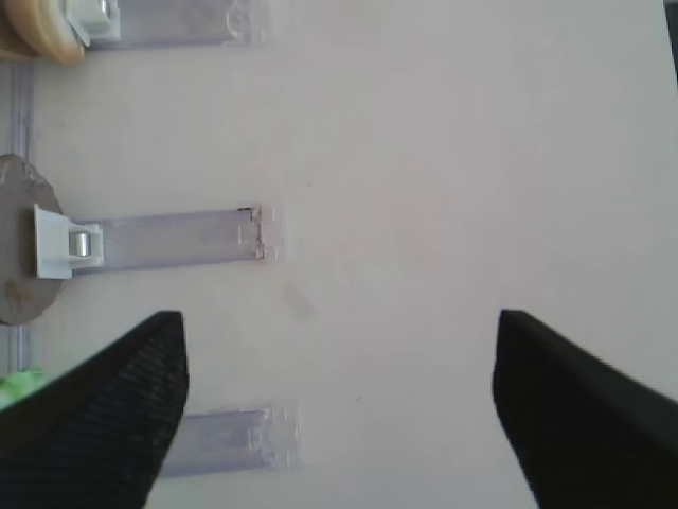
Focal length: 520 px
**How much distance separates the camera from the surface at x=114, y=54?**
around 0.346 m

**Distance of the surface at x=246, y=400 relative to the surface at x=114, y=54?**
around 0.242 m

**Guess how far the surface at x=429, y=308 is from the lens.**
around 0.333 m

